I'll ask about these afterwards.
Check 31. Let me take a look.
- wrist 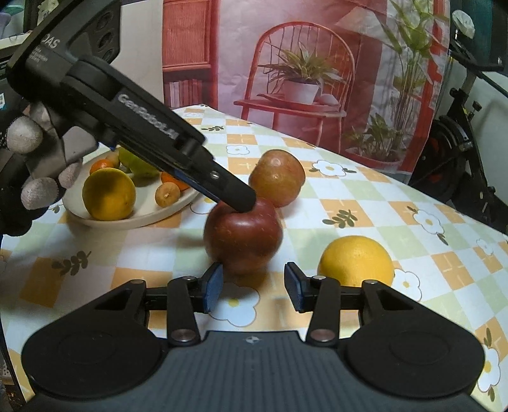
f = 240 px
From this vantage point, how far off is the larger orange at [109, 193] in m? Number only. 0.195
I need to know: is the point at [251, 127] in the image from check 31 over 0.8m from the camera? No
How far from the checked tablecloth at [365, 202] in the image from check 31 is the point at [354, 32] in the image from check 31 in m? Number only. 0.793
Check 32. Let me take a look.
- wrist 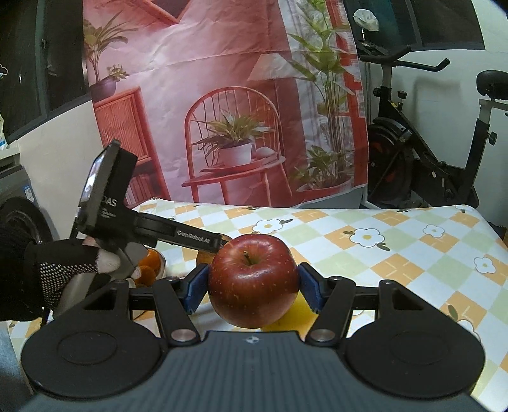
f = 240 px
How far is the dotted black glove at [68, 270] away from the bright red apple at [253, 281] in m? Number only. 0.175
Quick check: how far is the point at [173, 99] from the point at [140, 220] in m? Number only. 0.755
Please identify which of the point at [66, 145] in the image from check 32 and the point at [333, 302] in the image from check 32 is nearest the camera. point at [333, 302] in the image from check 32
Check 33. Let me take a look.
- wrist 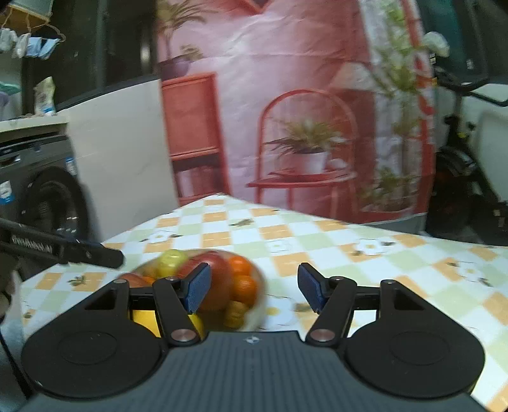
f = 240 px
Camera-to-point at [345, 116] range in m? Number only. 0.840
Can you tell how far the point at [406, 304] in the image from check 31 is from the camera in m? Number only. 0.065
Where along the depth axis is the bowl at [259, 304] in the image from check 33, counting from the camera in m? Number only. 0.234
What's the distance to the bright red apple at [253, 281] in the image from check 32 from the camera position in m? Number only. 0.111
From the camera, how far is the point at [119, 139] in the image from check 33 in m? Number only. 1.051
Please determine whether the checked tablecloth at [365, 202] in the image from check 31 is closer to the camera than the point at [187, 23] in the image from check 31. Yes
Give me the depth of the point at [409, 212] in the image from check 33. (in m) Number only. 1.023
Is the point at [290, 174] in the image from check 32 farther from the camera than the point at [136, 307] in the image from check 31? Yes
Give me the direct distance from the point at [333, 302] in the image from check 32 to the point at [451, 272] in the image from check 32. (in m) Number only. 0.273
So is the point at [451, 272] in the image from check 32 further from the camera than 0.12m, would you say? Yes
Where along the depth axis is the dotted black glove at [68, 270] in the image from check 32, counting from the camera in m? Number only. 0.161
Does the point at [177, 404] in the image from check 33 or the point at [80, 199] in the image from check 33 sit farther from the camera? point at [80, 199] in the image from check 33
